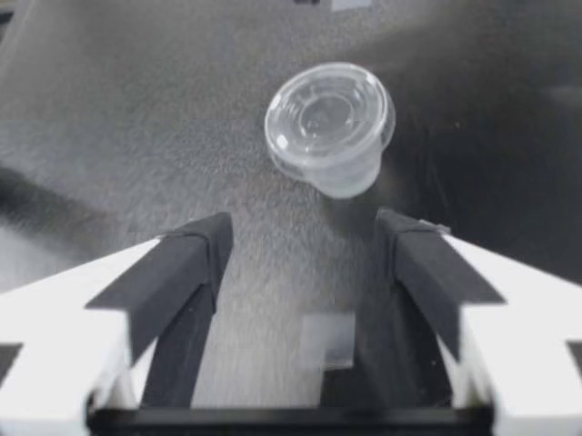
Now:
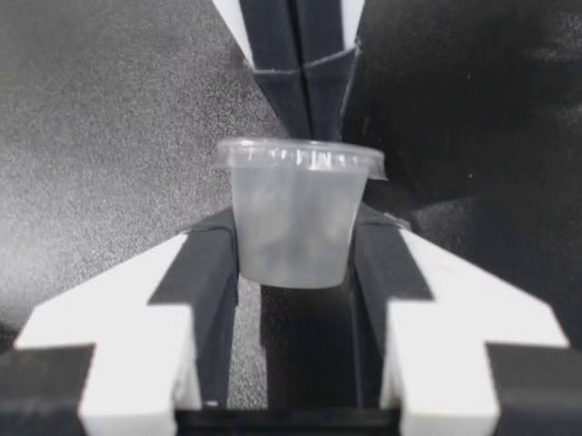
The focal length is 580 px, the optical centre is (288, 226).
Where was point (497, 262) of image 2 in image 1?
[473, 192]
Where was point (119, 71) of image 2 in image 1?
[218, 53]
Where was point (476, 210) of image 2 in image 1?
[464, 159]
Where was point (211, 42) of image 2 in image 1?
[291, 41]
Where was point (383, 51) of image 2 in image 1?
[414, 58]
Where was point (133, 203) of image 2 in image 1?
[215, 138]
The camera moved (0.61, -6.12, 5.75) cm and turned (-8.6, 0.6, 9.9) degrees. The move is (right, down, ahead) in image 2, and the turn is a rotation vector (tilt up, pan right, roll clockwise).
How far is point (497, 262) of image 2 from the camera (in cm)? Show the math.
In image 1: (473, 192)
Lens distortion: small
With the camera's turn undone = (473, 192) rotated by (8.6, -0.6, -9.9) degrees = (454, 72)
Parallax in y = 72 - 262 = -190 px
Pixels from centre = 72 - 226 = -154 px
Depth = (focal length * move down - pixels from centre * move ahead) / parallax = (580 * (-6.12) - (-154) * 5.75) / (-190) = (-3549.6 - (-885.5)) / (-190) = -2664.1 / (-190) = 14.0 cm
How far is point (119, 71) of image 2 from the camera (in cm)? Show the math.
In image 1: (218, 53)
Lens distortion: small
With the camera's turn undone = (218, 53) rotated by (8.6, -0.6, -9.9) degrees = (169, -30)
Parallax in y = -30 - 71 = -101 px
Pixels from centre = -30 - 226 = -256 px
Depth = (focal length * move down - pixels from centre * move ahead) / parallax = (580 * (-6.12) - (-256) * 5.75) / (-101) = (-3549.6 - (-1472)) / (-101) = -2077.6 / (-101) = 20.6 cm
